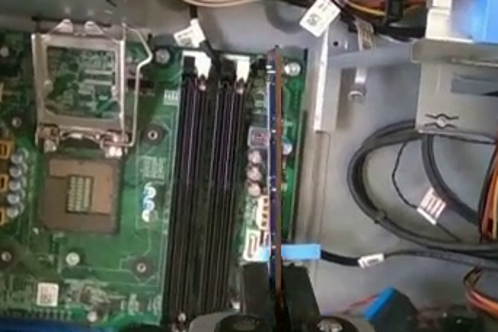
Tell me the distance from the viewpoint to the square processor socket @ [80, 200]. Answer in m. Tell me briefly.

The camera sees the square processor socket @ [80, 200] at a depth of 0.317 metres.

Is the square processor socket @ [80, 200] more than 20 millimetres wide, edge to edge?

yes

